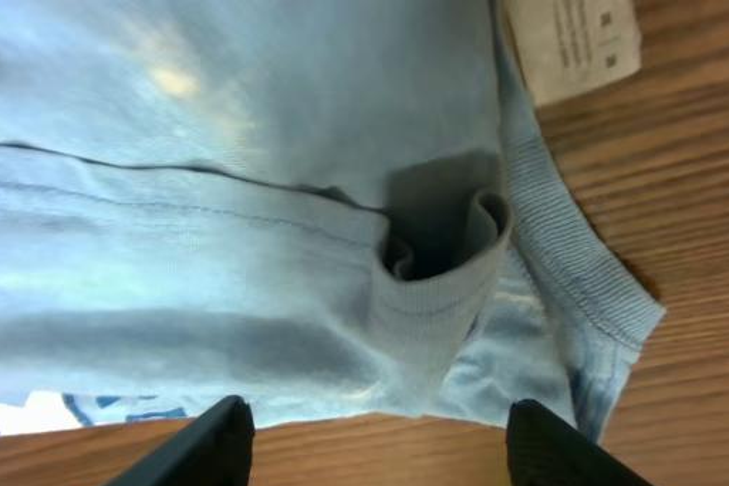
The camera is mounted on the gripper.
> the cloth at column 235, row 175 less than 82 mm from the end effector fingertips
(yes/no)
Yes
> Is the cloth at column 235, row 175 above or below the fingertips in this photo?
Above
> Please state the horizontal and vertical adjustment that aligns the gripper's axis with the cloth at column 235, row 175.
Left by 33 mm and up by 43 mm
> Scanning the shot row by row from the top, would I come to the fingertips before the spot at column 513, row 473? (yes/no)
Yes
